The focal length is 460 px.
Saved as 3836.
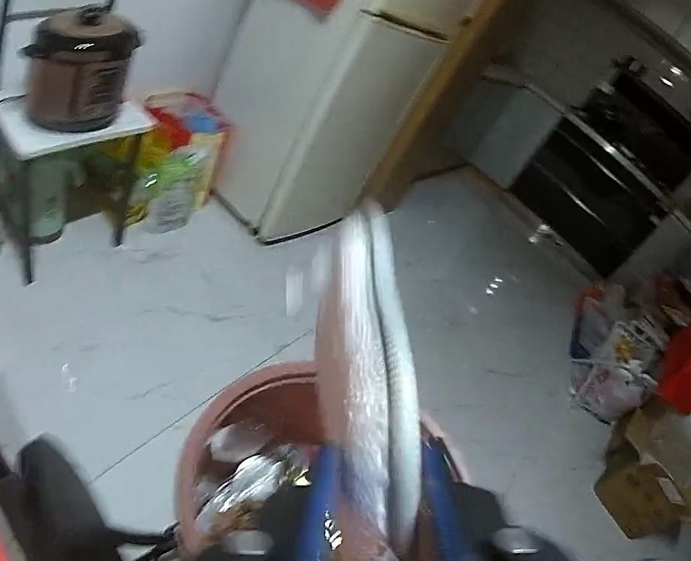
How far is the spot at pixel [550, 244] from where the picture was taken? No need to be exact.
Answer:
287 cm
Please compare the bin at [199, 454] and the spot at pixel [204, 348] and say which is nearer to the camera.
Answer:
The bin at [199, 454]
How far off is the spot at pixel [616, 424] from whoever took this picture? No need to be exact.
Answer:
171 cm
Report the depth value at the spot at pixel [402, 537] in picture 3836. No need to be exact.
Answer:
9 cm
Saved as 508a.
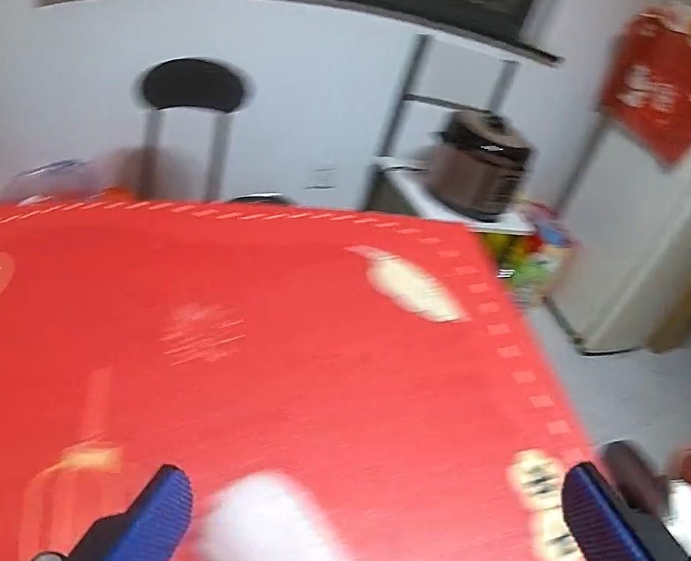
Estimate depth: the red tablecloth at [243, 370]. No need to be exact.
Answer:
37 cm
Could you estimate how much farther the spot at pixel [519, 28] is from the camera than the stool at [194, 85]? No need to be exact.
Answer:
52 cm
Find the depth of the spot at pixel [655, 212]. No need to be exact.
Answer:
131 cm
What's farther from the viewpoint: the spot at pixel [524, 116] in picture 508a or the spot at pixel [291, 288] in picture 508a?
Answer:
The spot at pixel [524, 116] in picture 508a
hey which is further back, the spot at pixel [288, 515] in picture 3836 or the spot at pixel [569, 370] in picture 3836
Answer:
The spot at pixel [569, 370] in picture 3836
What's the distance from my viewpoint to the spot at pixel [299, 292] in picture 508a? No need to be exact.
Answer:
45 cm
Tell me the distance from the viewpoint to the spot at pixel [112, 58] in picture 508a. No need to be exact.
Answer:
100 cm
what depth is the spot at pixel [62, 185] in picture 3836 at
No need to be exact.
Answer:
115 cm
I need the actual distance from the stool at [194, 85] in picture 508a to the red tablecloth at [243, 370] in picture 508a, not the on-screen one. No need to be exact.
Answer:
75 cm
